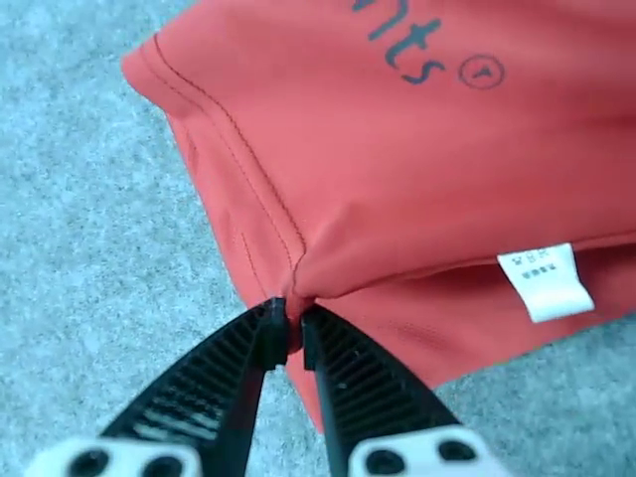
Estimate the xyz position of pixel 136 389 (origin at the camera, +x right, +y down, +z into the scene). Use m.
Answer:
(-0.071, 0.064, 0.188)

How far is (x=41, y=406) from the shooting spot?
205mm

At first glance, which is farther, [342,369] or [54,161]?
[54,161]

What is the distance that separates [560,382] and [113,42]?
0.660 ft

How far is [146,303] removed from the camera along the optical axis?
18.4cm

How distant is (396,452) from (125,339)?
14.5cm

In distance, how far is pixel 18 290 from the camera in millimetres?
205

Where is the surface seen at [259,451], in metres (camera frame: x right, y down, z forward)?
(-0.018, 0.081, 0.170)

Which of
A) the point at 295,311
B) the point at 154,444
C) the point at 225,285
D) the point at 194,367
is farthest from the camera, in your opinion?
the point at 225,285

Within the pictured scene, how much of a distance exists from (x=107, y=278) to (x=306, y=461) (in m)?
0.107

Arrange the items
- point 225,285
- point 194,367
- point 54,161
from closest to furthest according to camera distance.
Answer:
1. point 194,367
2. point 225,285
3. point 54,161

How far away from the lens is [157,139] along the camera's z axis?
17.8 cm

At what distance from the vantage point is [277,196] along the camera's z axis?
15.2cm

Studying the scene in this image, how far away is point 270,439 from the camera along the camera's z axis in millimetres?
169

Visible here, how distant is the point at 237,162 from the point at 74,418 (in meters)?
0.139

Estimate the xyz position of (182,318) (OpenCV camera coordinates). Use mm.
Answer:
(-49, 33, 179)

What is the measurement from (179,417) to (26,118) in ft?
0.565

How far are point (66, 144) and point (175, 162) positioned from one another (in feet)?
0.178

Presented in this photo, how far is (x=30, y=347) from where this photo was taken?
205 mm

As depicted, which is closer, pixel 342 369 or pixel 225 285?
pixel 342 369

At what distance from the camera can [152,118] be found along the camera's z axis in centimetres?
17.8

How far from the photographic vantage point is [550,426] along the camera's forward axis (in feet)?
0.456

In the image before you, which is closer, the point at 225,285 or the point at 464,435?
the point at 464,435
